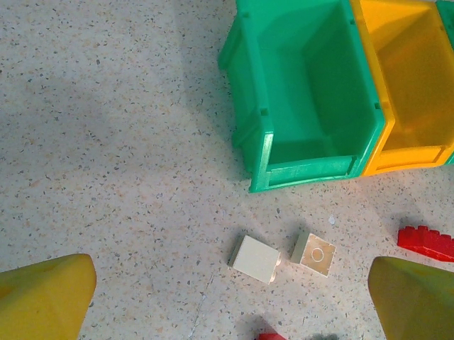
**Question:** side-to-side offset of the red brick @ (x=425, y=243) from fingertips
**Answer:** The lateral move that lines the hand up with the red brick @ (x=425, y=243) is 205 millimetres to the right.

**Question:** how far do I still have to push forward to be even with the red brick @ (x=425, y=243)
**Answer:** Looking down the gripper's axis, the fingertips are behind the red brick @ (x=425, y=243) by 157 millimetres.

